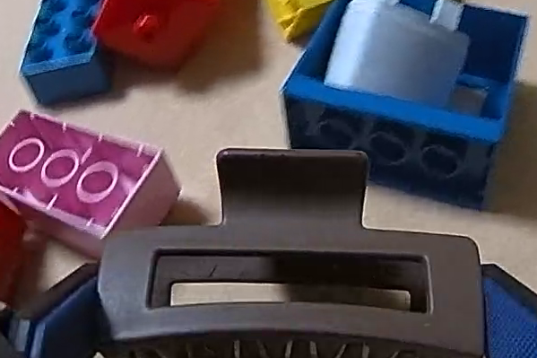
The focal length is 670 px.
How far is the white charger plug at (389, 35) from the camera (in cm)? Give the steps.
Physical size ≈ 3.9 cm
Opposite edges: (340, 21), (466, 57)
Apparent size = √((466 − 340)² + (57 − 21)²) = 131 px
Depth = focal length × physical size / apparent size = 670 × 3.9 / 131 = 19.9 cm
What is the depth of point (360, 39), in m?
0.193
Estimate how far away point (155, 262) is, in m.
0.125
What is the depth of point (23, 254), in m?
0.188
